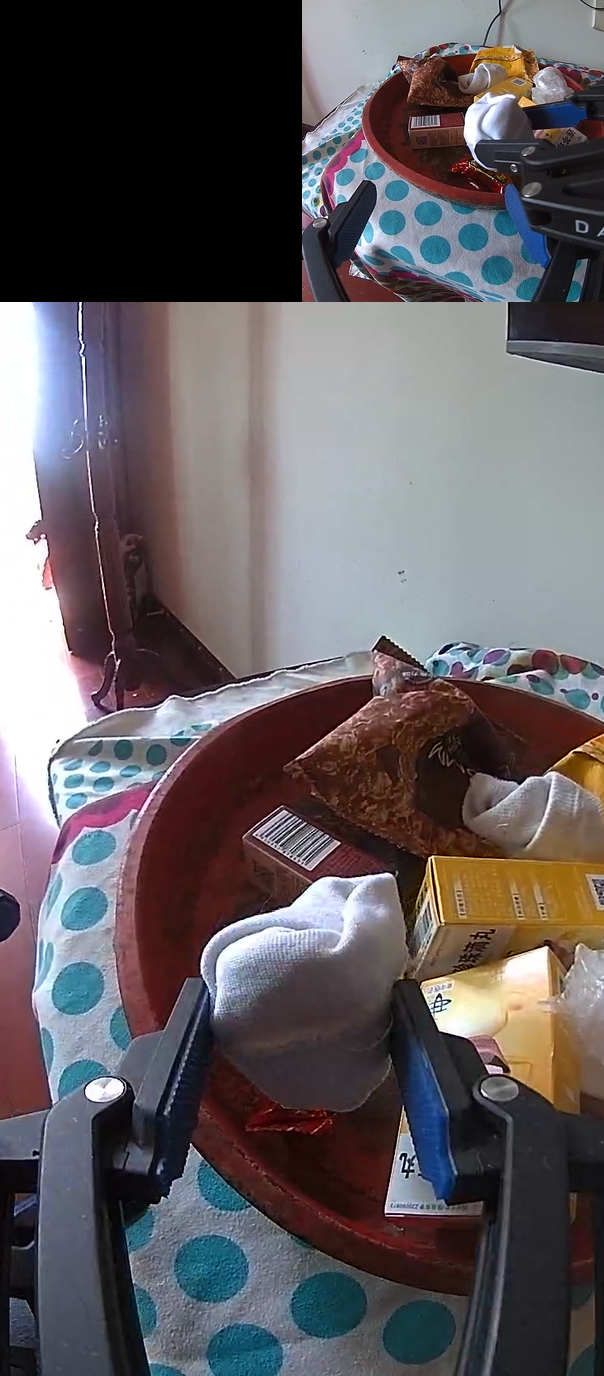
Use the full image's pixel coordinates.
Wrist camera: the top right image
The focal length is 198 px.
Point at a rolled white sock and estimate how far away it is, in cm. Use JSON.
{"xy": [491, 120], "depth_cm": 12.1}
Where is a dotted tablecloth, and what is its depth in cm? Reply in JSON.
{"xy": [444, 230], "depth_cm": 15.1}
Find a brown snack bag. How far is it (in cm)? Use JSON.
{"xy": [431, 83], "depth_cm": 24.0}
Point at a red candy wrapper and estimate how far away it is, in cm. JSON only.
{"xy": [475, 171], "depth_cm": 17.5}
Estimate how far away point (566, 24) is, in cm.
38.5
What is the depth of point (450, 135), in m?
0.218
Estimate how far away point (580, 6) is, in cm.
33.7
